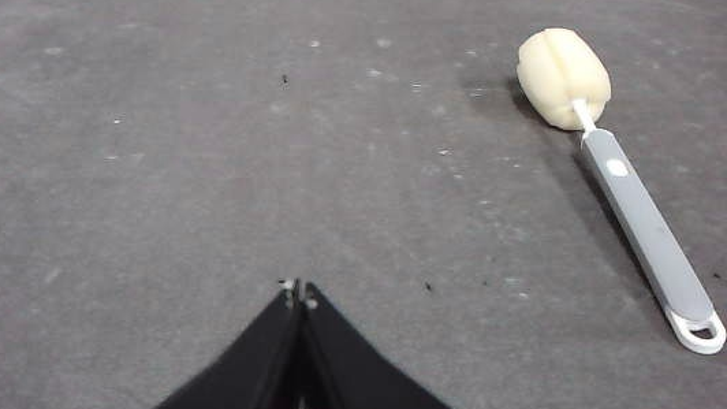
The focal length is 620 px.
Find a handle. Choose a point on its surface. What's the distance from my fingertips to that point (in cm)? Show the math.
Where the fingertips would meet: at (299, 304), depth: about 13.3 cm
Handle: at (682, 297), depth: about 28.1 cm
Ahead = object depth - fingertip depth = 28.1 - 13.3 = 14.8 cm
Right of the fingertips: about 17.3 cm
Down from the fingertips: about 2.7 cm
Total distance = sqrt(ahead^2 + right^2 + down^2) = sqrt(14.8^2 + 17.3^2 + 2.7^2) = 22.9 cm
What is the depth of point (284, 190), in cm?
37.0
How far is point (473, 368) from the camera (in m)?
0.262
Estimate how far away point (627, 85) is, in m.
0.495
